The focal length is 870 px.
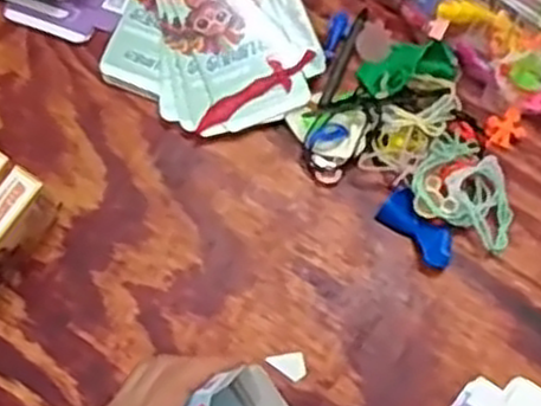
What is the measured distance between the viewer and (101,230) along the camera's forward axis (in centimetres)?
58.9

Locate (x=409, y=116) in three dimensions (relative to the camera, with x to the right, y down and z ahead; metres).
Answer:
(0.091, -0.057, 0.598)

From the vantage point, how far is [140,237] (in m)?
0.589

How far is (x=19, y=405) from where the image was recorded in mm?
544

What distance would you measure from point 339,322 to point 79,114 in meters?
0.232

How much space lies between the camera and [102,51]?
62.7 centimetres

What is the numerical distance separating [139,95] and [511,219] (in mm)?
270

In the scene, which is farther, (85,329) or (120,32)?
(120,32)

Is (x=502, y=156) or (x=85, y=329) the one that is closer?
(x=85, y=329)

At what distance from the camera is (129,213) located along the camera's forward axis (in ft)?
1.951

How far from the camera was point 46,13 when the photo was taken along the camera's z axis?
24.64 inches

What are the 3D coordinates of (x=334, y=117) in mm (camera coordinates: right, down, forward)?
(43, -58, 610)

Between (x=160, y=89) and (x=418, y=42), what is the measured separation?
187 millimetres

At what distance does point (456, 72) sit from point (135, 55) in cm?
22.4

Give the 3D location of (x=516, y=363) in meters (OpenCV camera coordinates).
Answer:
(0.158, 0.105, 0.576)

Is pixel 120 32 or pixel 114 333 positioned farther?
pixel 120 32

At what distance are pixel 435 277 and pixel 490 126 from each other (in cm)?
11.5

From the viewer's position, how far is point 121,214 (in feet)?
1.950

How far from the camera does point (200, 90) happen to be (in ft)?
2.006

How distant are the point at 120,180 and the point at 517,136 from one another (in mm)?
277

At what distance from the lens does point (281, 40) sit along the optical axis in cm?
61.9
